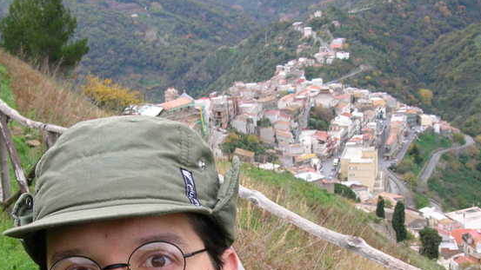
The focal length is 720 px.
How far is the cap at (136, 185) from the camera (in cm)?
64.8
